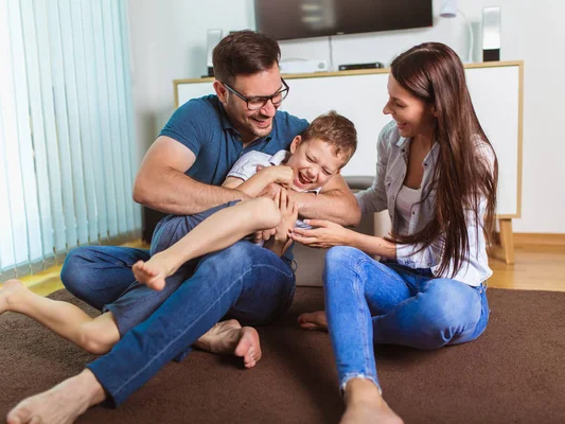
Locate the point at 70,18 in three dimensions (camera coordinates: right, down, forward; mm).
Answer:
(-1100, -1004, 3064)

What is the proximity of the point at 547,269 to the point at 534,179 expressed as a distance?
2.45 ft

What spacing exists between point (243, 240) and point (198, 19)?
8.90 ft

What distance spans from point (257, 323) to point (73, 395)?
65cm

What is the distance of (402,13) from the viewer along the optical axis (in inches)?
134

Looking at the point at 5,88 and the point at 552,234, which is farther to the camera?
the point at 552,234

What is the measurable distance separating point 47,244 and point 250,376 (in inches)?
73.0

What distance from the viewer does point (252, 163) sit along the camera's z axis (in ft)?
5.81

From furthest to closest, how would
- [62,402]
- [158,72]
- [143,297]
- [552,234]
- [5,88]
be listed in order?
1. [158,72]
2. [552,234]
3. [5,88]
4. [143,297]
5. [62,402]

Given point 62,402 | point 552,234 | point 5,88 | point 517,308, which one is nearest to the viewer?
point 62,402

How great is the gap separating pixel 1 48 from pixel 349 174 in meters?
1.82

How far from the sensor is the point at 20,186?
2767mm

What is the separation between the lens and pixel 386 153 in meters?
1.76

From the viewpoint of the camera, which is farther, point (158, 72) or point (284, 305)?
point (158, 72)

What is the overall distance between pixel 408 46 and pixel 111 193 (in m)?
1.95

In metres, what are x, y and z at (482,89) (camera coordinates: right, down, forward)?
(1.02, -0.62, 2.98)

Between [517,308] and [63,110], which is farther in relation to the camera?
[63,110]

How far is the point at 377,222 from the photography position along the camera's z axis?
2.28 metres

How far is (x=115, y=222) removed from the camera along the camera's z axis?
137 inches

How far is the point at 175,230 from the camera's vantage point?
5.15ft

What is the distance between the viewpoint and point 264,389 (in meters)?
1.38

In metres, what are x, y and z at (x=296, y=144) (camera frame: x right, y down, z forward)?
(0.04, -0.21, 1.85)

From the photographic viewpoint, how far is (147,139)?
3837 mm
